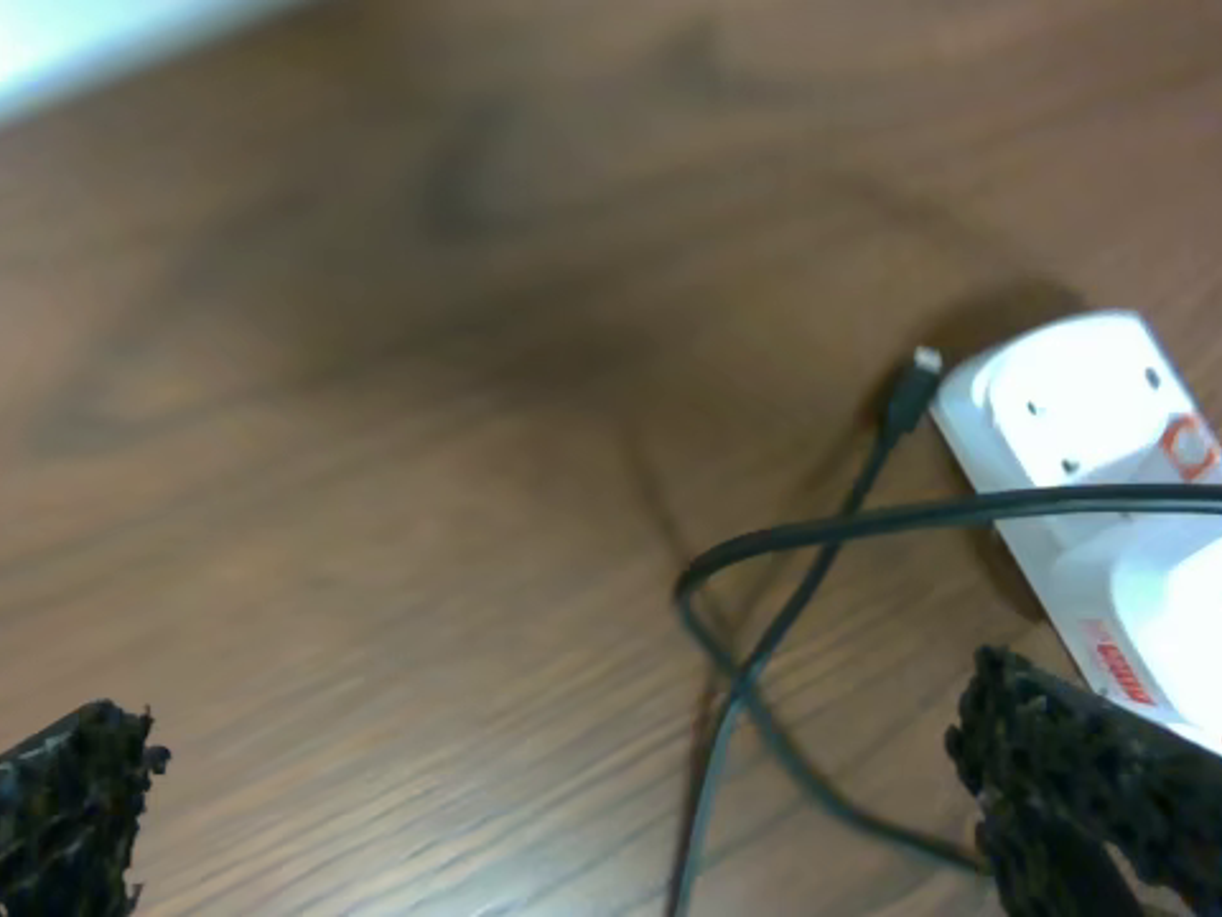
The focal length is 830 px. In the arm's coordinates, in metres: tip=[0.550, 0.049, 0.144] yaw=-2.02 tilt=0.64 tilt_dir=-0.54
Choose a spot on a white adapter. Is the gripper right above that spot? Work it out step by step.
White adapter: pixel (1202, 640)
Going straight down, the gripper lands at: (487, 678)
Gap right in the image ≈ 0.171 m
Gap up in the image ≈ 0.012 m
Image right, in the arm's axes = (cos(yaw), sin(yaw)) = (cos(-2.02), sin(-2.02)) = (-0.434, -0.901)
Image up, in the arm's axes = (-sin(yaw), cos(yaw)) = (0.901, -0.434)
Move = gap right * image right + gap up * image up = 0.171 * (-0.434, -0.901) + 0.012 * (0.901, -0.434) = (-0.063, -0.159) m
New position = tip + move = (0.550, 0.049) + (-0.063, -0.159) = (0.487, -0.110) m
Length of the move = sqrt((-0.063)^2 + (-0.159)^2) = 0.171 m
Lined up (within 0.02 m)? 0.171 >= 0.02, so no
